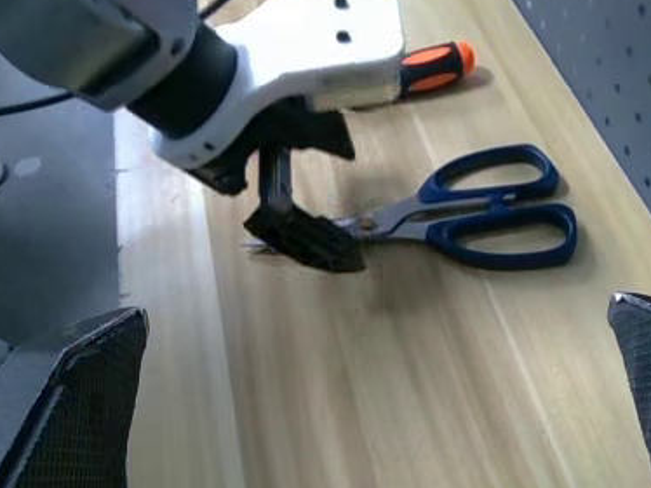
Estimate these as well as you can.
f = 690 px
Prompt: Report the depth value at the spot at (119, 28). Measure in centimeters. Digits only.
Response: 24.7

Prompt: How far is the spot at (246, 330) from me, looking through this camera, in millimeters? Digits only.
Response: 339

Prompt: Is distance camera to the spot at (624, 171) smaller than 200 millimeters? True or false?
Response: False.

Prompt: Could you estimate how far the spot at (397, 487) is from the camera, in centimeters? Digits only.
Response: 28.6

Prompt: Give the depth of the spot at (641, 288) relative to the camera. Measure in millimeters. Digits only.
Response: 339

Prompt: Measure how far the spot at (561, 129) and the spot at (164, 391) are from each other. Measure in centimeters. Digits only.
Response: 27.2

